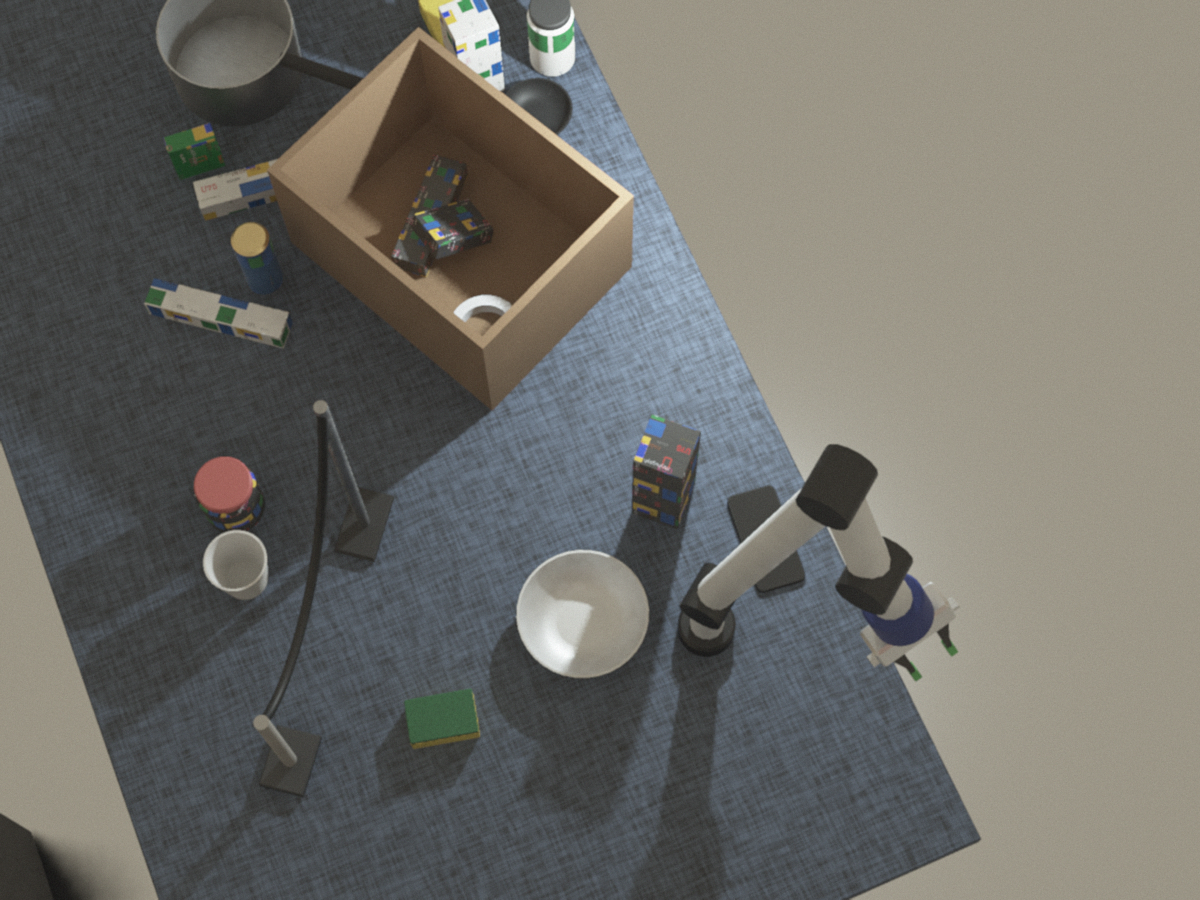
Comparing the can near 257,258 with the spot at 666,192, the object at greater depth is the spot at 666,192.
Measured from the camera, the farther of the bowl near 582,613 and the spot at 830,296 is the spot at 830,296.
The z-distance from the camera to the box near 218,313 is 2.80 meters.
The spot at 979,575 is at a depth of 3.67 meters.
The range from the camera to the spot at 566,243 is 2.88 meters.
